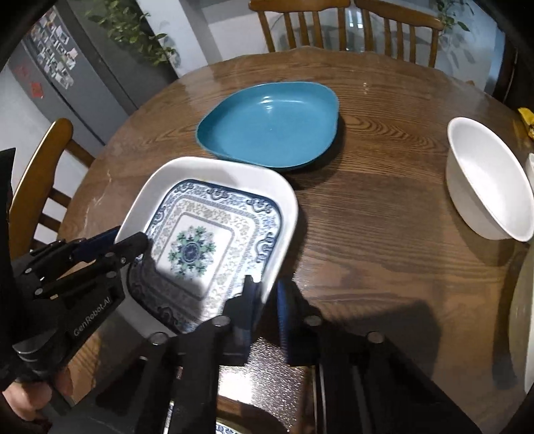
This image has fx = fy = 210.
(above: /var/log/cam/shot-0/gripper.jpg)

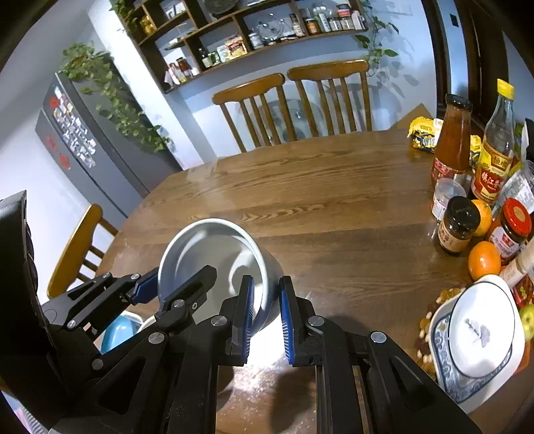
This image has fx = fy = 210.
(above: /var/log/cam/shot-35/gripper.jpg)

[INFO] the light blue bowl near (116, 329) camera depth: 327 mm.
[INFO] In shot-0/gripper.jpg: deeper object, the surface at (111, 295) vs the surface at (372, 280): The surface at (372, 280).
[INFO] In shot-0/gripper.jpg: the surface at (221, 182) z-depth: 170 mm.
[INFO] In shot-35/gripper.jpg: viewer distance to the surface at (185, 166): 1525 mm.
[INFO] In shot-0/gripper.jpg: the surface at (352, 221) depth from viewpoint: 139 mm.
